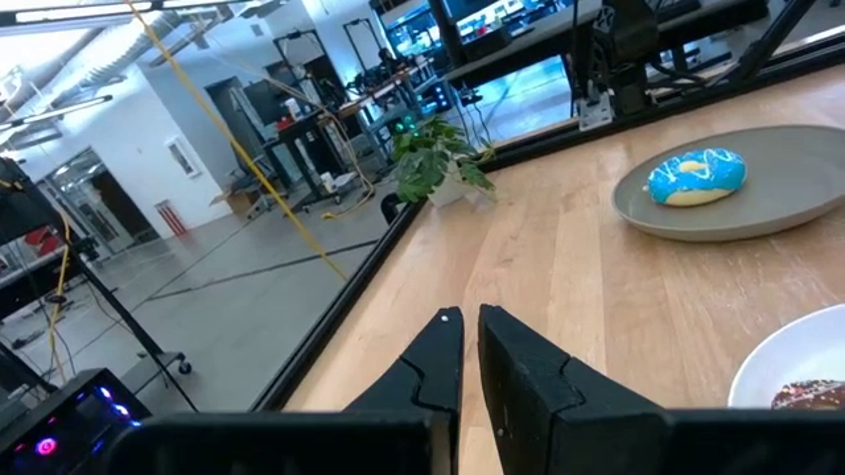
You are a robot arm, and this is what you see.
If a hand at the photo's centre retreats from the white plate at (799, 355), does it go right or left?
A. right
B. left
B. left
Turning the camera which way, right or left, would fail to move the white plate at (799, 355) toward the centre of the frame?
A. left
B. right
A. left
